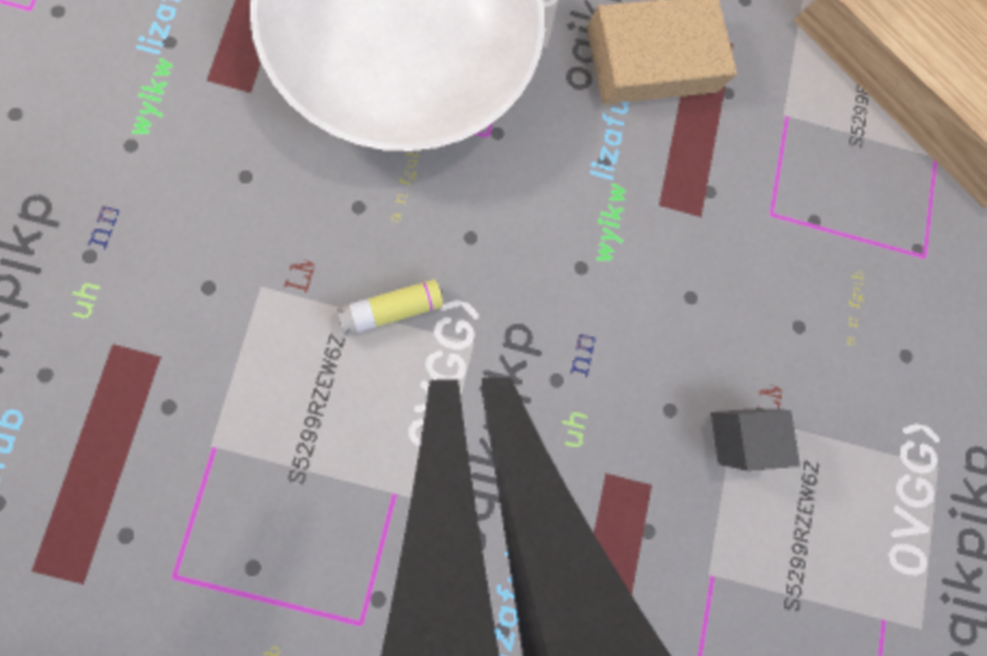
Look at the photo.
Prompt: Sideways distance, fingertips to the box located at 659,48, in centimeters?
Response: It's 11.4 centimeters right.

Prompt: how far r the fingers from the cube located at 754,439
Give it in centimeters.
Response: The fingertips are 20.6 centimeters from the cube located at 754,439.

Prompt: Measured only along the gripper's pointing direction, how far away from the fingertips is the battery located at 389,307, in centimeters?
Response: 14.6 centimeters forward.

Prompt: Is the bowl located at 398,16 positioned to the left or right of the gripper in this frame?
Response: Hmm, left.

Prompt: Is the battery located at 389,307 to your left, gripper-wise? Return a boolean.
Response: True

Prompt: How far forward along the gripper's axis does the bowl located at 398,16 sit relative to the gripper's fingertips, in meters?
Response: Approximately 0.238 meters.

